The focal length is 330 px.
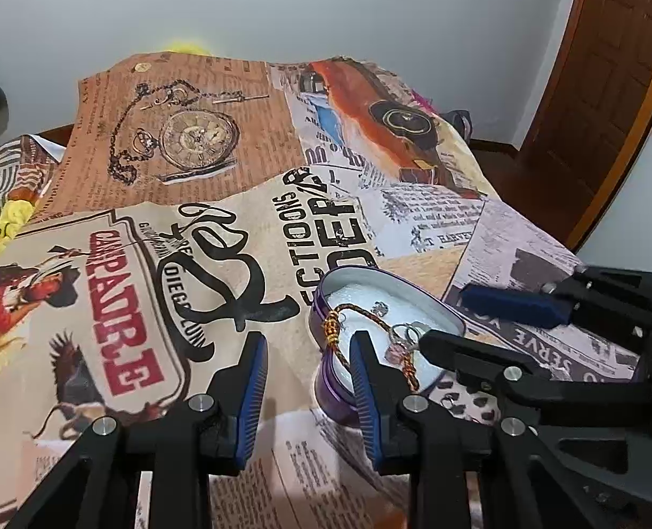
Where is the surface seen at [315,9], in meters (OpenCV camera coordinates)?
(-0.030, -1.060, 1.059)

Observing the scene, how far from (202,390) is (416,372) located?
126 millimetres

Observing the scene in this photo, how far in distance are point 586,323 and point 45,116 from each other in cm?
174.8

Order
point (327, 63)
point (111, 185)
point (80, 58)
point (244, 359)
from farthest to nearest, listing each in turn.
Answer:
point (80, 58) → point (327, 63) → point (111, 185) → point (244, 359)

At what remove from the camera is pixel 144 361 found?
18.4cm

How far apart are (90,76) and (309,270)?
0.59 metres

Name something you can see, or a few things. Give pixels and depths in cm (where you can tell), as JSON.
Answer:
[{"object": "bedspread", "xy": [122, 289], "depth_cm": 20.5}, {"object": "purple heart-shaped tin", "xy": [333, 387], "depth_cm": 15.8}, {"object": "wooden door", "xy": [618, 49]}]

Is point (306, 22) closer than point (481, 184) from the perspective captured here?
No

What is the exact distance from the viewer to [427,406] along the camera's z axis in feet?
0.25

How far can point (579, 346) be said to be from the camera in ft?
0.73

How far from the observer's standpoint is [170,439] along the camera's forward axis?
0.202 ft

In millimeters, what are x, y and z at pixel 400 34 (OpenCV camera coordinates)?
(363, -1070, 1231)

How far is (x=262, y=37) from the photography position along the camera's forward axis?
1.10 metres

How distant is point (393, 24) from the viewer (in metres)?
1.19

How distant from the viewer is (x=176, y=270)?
23.9 cm

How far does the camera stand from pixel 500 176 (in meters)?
1.75

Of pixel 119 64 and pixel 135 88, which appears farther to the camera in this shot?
pixel 119 64

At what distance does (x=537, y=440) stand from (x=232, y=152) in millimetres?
487
